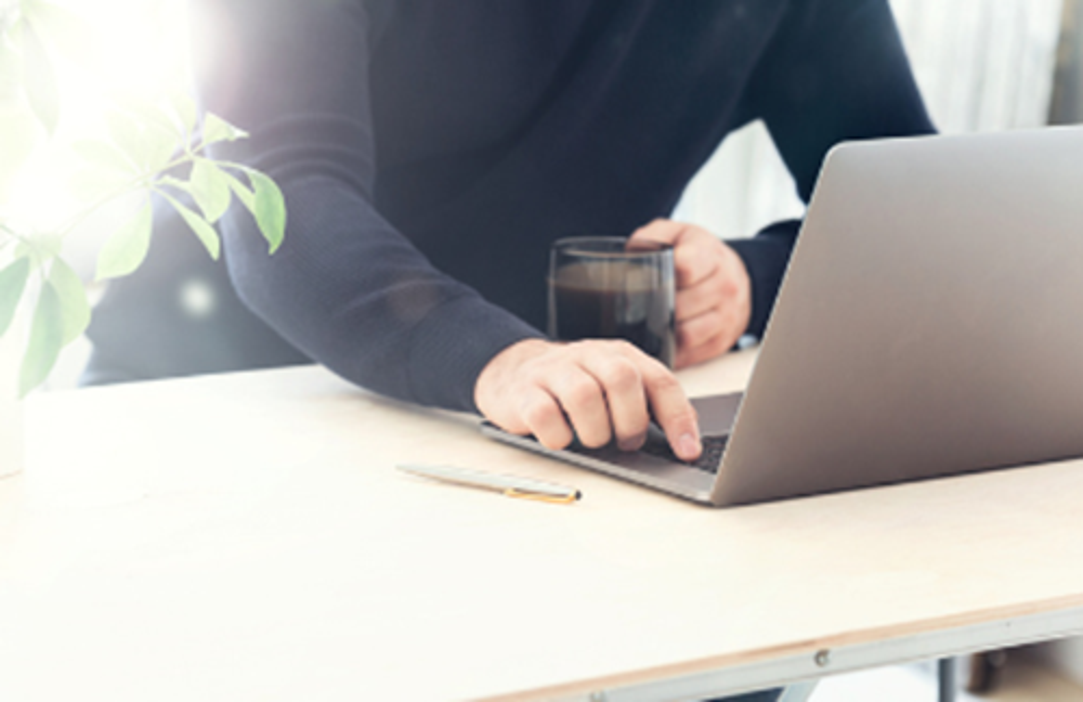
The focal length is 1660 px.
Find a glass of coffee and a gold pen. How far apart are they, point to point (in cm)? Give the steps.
Glass of coffee: pixel (614, 293), depth ≈ 131.9 cm
Gold pen: pixel (497, 484), depth ≈ 109.3 cm
Difference in the image plane ≈ 15.9 cm
Depth difference = 131.9 − 109.3 = 22.6 cm
Distance = √(difference in the image plane² + depth difference²) = √(15.9² + 22.6²) = 27.6 cm
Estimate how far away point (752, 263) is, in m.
1.553
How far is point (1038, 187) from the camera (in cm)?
103.0
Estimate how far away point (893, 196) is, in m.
0.985
